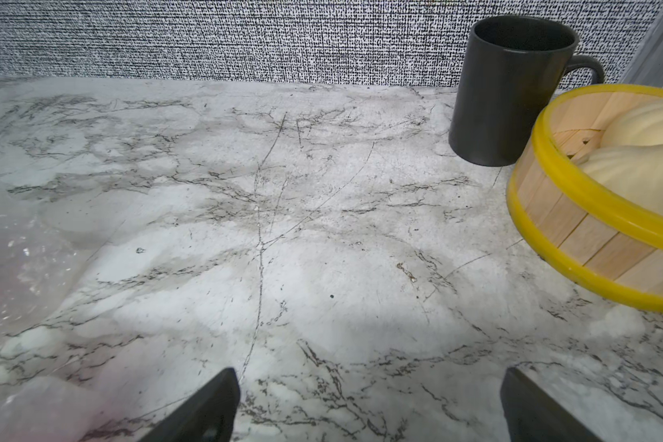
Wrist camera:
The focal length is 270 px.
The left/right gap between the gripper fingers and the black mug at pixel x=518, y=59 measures 108 millimetres right.
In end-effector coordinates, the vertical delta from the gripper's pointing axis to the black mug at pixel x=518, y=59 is 107 millimetres up.
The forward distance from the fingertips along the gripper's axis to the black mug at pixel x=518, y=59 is 172 millimetres.
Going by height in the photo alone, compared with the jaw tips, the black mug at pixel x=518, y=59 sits higher.
